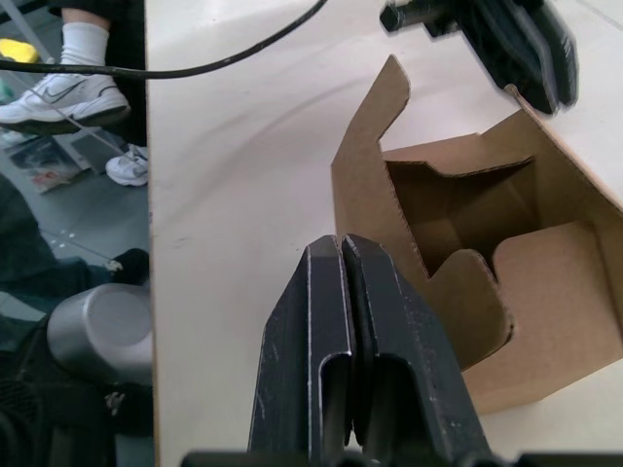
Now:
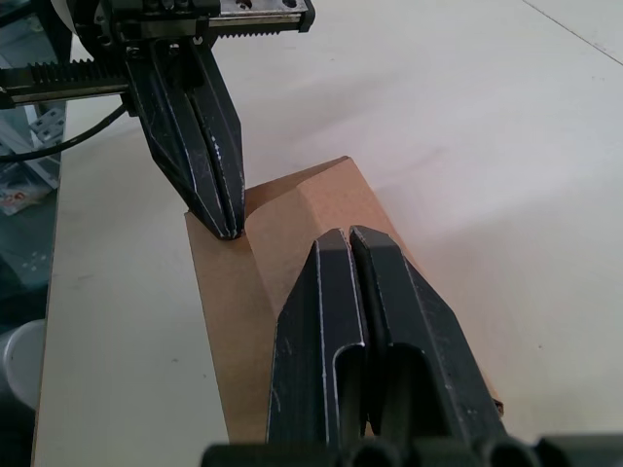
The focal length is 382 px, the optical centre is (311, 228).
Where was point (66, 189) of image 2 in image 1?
[158, 160]
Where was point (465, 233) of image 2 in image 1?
hidden
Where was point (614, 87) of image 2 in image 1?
out of view
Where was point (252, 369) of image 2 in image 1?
hidden
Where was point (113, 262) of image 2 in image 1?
[210, 226]
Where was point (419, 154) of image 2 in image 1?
hidden
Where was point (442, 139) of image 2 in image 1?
hidden
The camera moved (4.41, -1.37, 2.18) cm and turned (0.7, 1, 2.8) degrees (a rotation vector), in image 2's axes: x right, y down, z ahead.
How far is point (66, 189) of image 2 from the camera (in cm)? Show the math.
Same point in image 1: (158, 160)
Lens distortion: small
With the camera's turn undone = (158, 160) rotated by (-0.7, -1, -2.8) degrees = (147, 172)
Disparity in x = 147 - 66 = 81 px
Pixels from centre = 147 - 311 = -164 px
Depth = (focal length × move right - pixels from centre × move ahead) / disparity = (382 × 4.41 - (-164) × 2.18) / 81 = (1684.62 - (-357.52)) / 81 = 2042.14 / 81 = 25.2 cm
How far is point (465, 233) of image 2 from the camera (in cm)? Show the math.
Same point in image 1: hidden, so can't triangulate
Depth ≈ 18.4 cm
